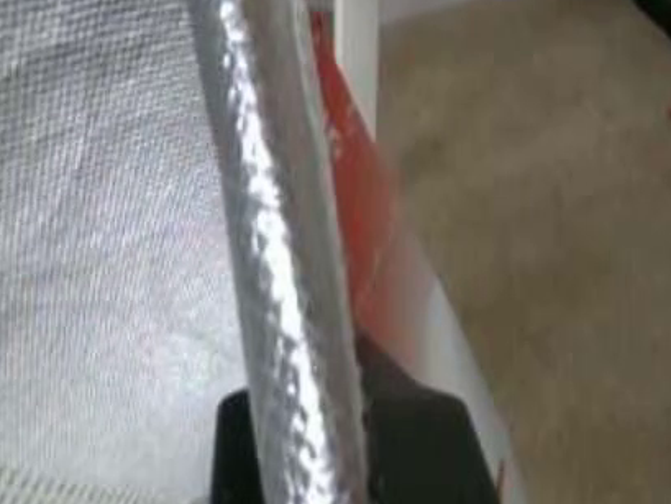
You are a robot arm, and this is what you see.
(1) How far from point (576, 220) is point (553, 311)? Use inches.
Solution: Approximately 5.6 inches.
(2) How far is point (571, 342) from point (616, 279)? Use inches.
Solution: Looks like 4.1 inches.
(3) Check which of point (458, 137) and point (589, 248) is farther from the camera.
Solution: Looks like point (458, 137).
(4) Quick one: depth of point (616, 279)? Use inches.
Solution: It's roughly 39.8 inches from the lens.
(5) Between point (611, 493) and point (571, 342), which is nearer the lens?
Solution: I'd say point (611, 493).
(6) What's the spatial distance between point (589, 248) and point (458, 137)? Use inches.
Solution: roughly 10.4 inches
(7) From the camera, how far is point (576, 220)? Use inches.
Solution: 42.9 inches or so.
